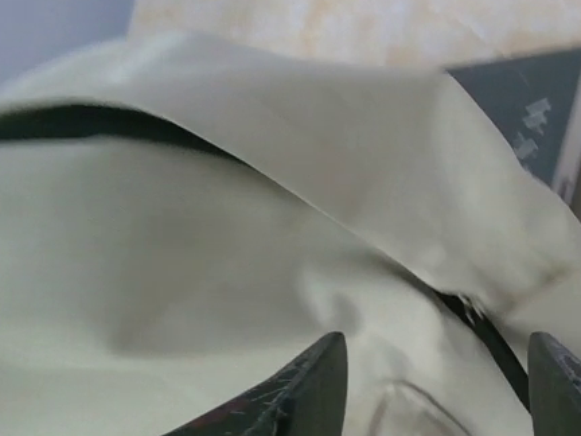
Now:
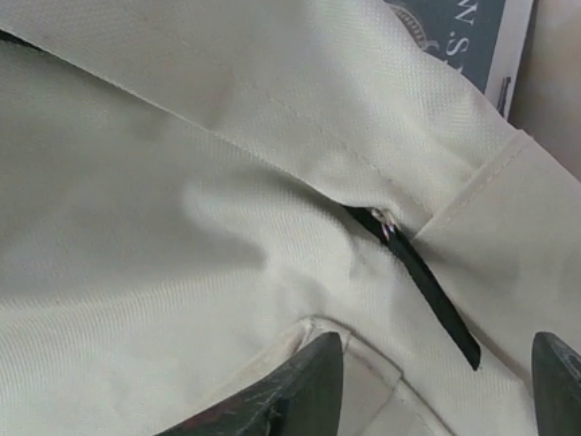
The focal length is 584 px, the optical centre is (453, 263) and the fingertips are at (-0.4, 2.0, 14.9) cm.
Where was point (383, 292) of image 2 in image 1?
[462, 365]
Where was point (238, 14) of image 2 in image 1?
[385, 138]
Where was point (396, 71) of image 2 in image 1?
[501, 187]
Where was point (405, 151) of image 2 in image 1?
[498, 251]
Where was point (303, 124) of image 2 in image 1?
[417, 223]
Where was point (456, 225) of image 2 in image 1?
[534, 314]
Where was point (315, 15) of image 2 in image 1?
[441, 139]
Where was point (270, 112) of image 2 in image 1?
[395, 216]
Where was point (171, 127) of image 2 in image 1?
[310, 222]
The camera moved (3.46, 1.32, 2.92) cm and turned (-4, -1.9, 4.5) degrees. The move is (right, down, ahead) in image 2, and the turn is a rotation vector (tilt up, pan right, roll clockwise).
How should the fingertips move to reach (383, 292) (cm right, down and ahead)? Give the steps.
Same point in image 1: (462, 365)
Lens distortion: small
With the camera's turn undone = (462, 365) rotated by (4, 1.9, -4.5) degrees = (488, 322)
Shift in x = 488 - 383 = 105 px
Pixels from centre = 488 - 453 = 35 px
Depth = (focal length × move right - pixels from centre × move ahead) / shift = (584 × 3.46 - 35 × 2.92) / 105 = (2020.64 - 102.2) / 105 = 1918.44 / 105 = 18.3 cm
Right of the camera = (x - centre x) × depth / focal length = (383 - 453) × 18.3 / 584 = -2.2 cm
Down from the camera = (y - centre y) × depth / focal length = (292 - 263) × 18.3 / 584 = 0.9 cm
From the fingertips = (right, down, depth) - fingertips = (-2.2, 0.9, 18.3) - (-0.4, 2.0, 14.9) = (-1.8, -1.1, 3.4) cm
Would closing now pinch that exact spot? no
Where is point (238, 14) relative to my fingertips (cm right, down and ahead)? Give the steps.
Same point in image 1: (385, 138)
Lens distortion: small
With the camera's turn undone = (385, 138) rotated by (4, 1.9, -4.5) degrees = (392, 100)
Shift in x = 392 - 238 = 154 px
Pixels from centre = 392 - 453 = -61 px
Depth = (focal length × move right - pixels from centre × move ahead) / shift = (584 × 3.46 - (-61) × 2.92) / 154 = (2020.64 - (-178.12)) / 154 = 2198.76 / 154 = 14.3 cm
Right of the camera = (x - centre x) × depth / focal length = (238 - 453) × 14.3 / 584 = -5.3 cm
Down from the camera = (y - centre y) × depth / focal length = (14 - 263) × 14.3 / 584 = -6.1 cm
From the fingertips = (right, down, depth) - fingertips = (-5.3, -6.1, 14.3) - (-0.4, 2.0, 14.9) = (-4.9, -8.1, -0.6) cm
Would closing now pinch that exact spot? no
